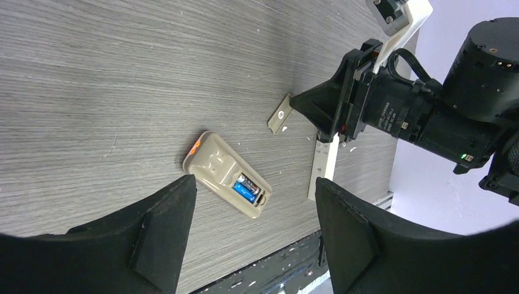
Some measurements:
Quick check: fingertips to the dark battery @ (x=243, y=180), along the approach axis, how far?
8.3 cm forward.
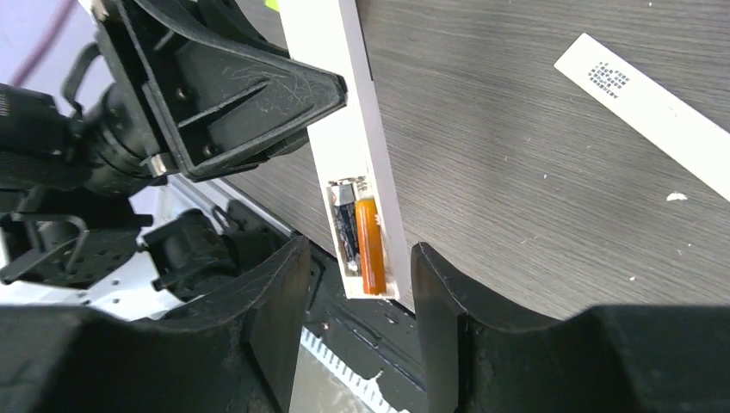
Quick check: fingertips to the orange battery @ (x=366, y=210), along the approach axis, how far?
2.0 cm forward.
